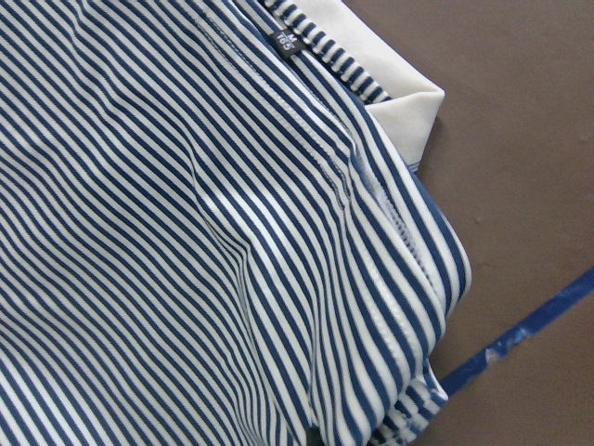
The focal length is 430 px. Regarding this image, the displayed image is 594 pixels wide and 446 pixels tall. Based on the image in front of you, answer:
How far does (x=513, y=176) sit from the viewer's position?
22.0 centimetres

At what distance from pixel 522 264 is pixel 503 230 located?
0.065 feet

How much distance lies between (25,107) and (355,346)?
0.233m

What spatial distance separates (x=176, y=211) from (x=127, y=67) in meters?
0.085

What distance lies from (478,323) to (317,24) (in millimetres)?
176

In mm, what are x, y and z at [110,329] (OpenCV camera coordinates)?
(-107, 62, 246)

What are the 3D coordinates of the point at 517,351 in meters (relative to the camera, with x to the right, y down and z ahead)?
(0.113, 0.067, 0.221)

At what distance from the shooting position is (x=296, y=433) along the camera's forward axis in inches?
7.18

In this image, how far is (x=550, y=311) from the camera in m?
0.219

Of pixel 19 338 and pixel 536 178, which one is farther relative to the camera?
pixel 19 338

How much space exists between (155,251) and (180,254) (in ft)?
0.050

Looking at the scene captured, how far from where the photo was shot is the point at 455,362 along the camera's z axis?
225mm

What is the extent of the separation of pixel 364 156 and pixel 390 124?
29 millimetres

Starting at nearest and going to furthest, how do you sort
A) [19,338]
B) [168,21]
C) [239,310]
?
[239,310] → [168,21] → [19,338]

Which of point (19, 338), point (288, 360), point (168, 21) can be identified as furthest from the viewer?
point (19, 338)

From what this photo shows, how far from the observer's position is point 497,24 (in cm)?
21.9

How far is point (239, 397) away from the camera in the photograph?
218 mm

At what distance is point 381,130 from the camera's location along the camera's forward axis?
200 mm

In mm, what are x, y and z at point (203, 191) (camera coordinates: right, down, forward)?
(-49, -16, 225)

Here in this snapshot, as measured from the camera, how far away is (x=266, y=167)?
0.216 m

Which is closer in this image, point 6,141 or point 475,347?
point 475,347

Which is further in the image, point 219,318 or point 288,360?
point 219,318

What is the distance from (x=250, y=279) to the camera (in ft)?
0.681
